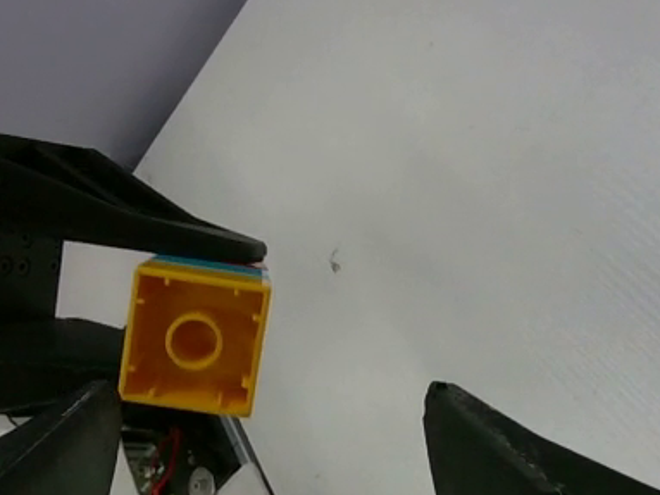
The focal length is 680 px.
The yellow lego at column 197, row 321 lies to the gripper's left.
The axial distance from the jaws to the yellow lego at column 197, row 321 is 19 millimeters.
